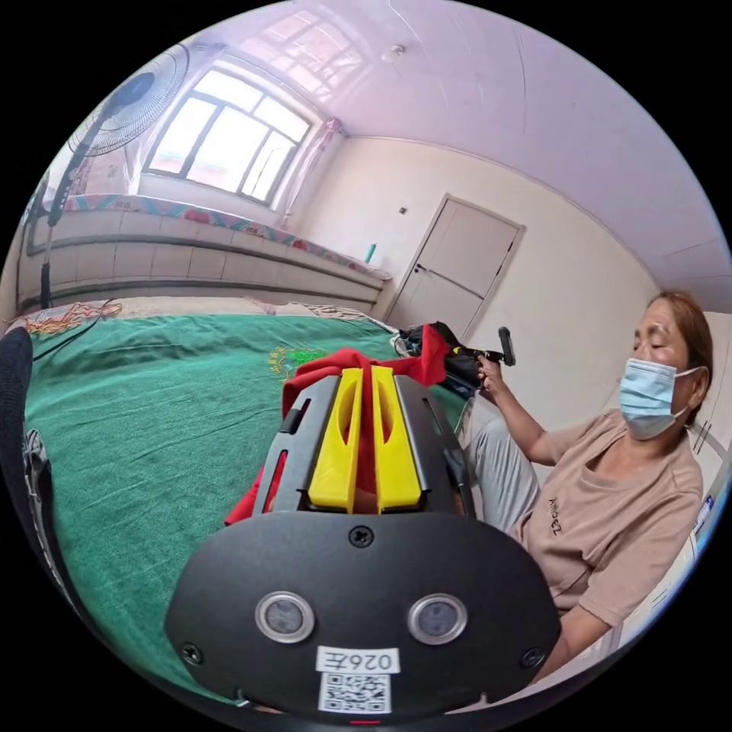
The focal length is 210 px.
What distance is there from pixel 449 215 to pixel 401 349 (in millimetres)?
2524

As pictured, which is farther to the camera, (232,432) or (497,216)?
(497,216)

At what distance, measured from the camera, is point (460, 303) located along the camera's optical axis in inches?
101.24

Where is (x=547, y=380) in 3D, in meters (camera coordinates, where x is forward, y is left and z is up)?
(2.150, -2.270, -0.106)

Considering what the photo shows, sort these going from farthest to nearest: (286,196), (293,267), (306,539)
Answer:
(286,196) → (293,267) → (306,539)

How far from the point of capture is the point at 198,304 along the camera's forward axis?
63.1 centimetres

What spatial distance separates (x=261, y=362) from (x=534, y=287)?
2.98m

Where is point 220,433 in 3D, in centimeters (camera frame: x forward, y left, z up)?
(30.2, 24.7, -10.2)

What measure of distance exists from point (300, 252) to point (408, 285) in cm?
171.9

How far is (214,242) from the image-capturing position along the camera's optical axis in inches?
36.82

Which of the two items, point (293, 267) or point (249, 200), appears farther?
point (249, 200)

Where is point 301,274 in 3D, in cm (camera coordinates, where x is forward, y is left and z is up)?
(168.2, 57.1, 83.6)

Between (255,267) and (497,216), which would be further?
(497,216)

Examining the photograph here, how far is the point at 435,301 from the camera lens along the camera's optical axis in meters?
2.71

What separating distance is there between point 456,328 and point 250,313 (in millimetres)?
2527

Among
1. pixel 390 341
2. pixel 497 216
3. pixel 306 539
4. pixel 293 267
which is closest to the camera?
pixel 306 539

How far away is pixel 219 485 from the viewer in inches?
9.15

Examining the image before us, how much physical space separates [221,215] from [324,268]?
3.572 feet

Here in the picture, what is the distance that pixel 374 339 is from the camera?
1.13m

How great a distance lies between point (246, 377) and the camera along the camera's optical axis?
451 millimetres

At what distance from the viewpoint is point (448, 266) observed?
2.52 meters

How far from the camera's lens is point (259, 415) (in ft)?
1.24

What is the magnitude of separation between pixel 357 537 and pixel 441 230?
127.84 inches
